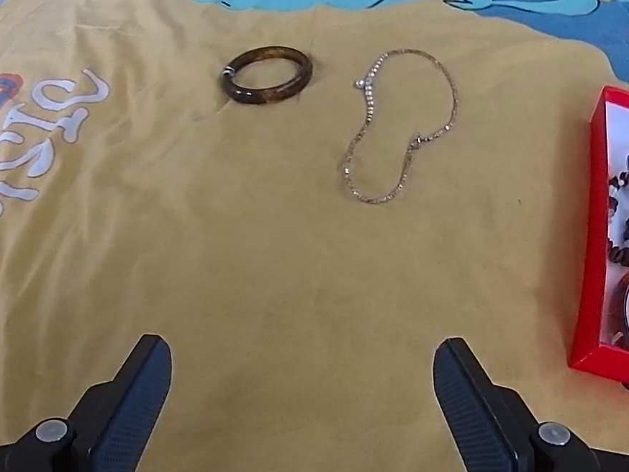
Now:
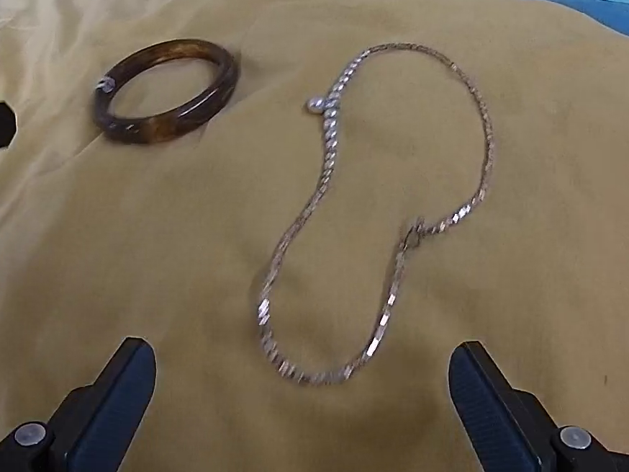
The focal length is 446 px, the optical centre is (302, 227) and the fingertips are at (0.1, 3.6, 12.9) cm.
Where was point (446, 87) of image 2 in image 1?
[432, 72]
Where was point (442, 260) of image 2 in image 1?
[430, 154]
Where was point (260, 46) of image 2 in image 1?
[322, 51]
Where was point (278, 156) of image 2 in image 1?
[342, 108]
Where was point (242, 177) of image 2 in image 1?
[325, 118]
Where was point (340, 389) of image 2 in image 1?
[386, 204]
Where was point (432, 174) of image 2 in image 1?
[425, 114]
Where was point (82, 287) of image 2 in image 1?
[240, 174]
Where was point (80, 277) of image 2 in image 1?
[238, 170]
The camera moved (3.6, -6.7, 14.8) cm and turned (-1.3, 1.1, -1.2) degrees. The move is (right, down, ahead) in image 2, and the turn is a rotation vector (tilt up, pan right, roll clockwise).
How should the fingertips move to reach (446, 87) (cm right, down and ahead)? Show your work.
Match in image 1: (432, 72)
Lens distortion: too large to triangulate
Depth by eye ≈ 19.0 cm
Right of the camera ≈ 6.6 cm
Down from the camera ≈ -6.4 cm
Offset = (right, down, depth) − fingertips = (6.6, -6.4, 19.0) − (0.1, 3.6, 12.9) = (6.5, -10.0, 6.1) cm
Between the fingers? no
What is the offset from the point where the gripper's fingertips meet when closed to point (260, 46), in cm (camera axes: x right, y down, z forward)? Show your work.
Match in image 1: (322, 51)
Lens distortion: too large to triangulate
Depth by eye ≈ 21.8 cm
Right of the camera ≈ -2.2 cm
Down from the camera ≈ -9.4 cm
Offset = (right, down, depth) − fingertips = (-2.2, -9.4, 21.8) − (0.1, 3.6, 12.9) = (-2.3, -13.0, 8.9) cm
Between the fingers? no
